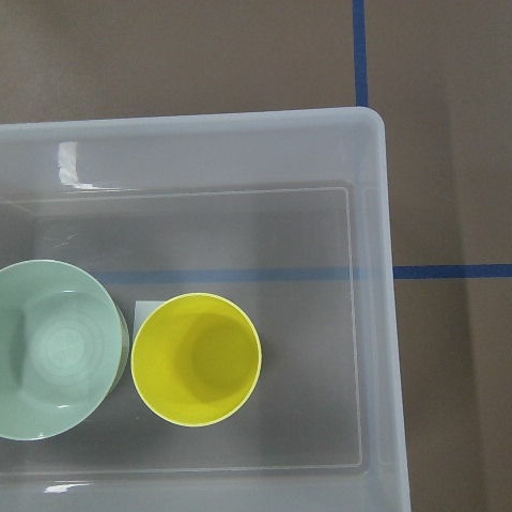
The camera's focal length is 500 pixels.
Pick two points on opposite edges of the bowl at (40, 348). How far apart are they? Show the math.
Actual size ≈ 12.0 cm
Edge pixels: (43, 260), (43, 438)
Size in the image = 438 − 260 = 178 px
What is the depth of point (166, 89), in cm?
41.3
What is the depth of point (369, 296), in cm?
33.8
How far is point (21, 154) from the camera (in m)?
0.336
